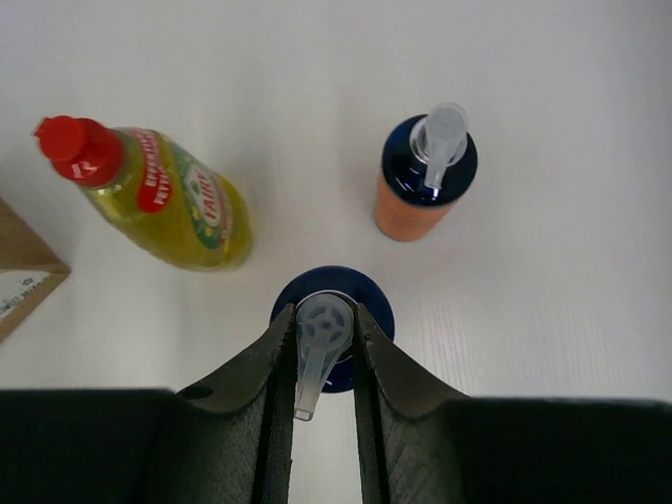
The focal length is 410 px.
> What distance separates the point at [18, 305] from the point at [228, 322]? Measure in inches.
7.6 in
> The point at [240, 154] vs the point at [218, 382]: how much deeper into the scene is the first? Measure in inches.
11.9 in
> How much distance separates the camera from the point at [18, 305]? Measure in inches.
14.4 in
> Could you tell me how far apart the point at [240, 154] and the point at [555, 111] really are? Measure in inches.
11.4 in
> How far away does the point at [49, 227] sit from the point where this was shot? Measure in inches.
15.1 in
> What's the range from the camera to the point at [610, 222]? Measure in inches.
14.0 in
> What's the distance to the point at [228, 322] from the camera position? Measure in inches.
14.3 in
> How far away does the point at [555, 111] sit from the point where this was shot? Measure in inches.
14.6 in
